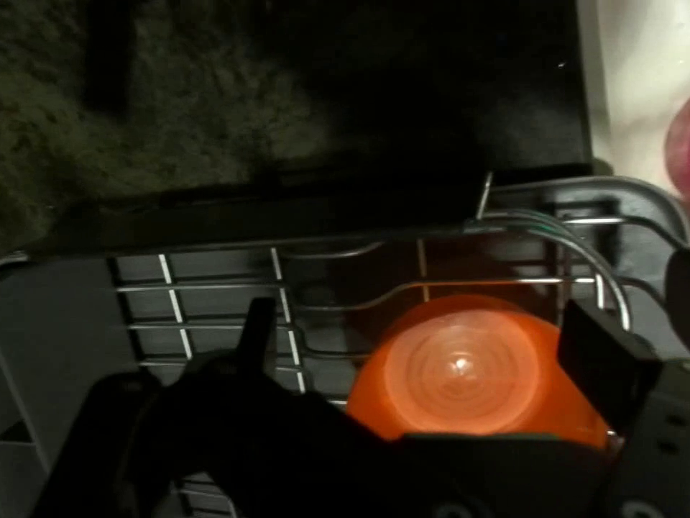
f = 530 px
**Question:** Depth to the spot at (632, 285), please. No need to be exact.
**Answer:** 279 mm

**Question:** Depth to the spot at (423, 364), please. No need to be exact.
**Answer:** 260 mm

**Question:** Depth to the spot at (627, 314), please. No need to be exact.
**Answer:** 201 mm

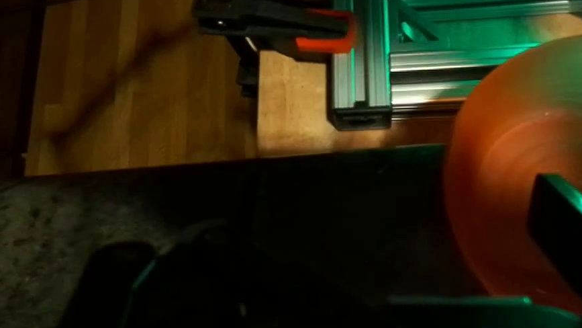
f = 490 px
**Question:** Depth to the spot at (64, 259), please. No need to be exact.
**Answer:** 261 mm

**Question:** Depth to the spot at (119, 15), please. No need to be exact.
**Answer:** 1474 mm

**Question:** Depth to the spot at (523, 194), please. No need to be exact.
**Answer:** 216 mm

